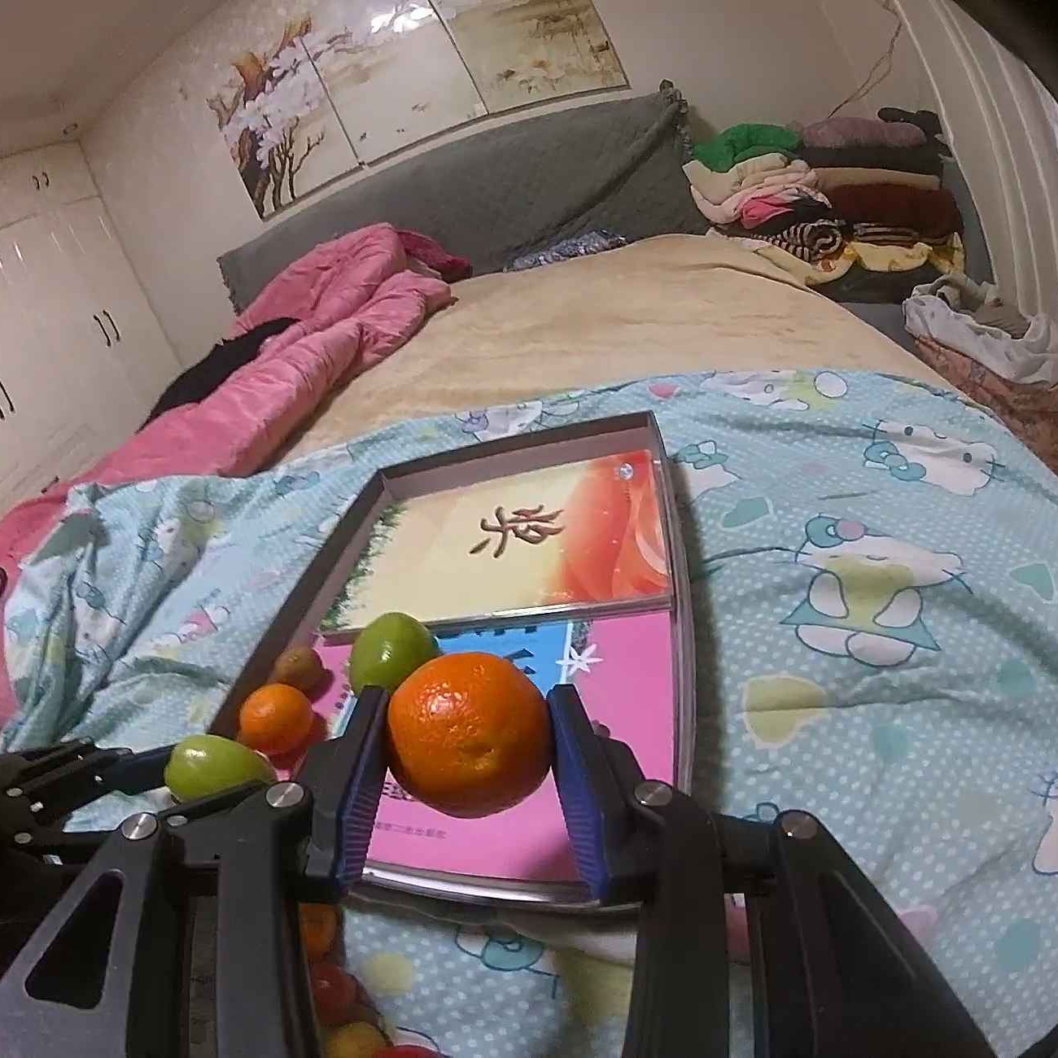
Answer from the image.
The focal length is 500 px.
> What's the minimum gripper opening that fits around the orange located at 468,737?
0.035 m.
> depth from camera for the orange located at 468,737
0.097 m.
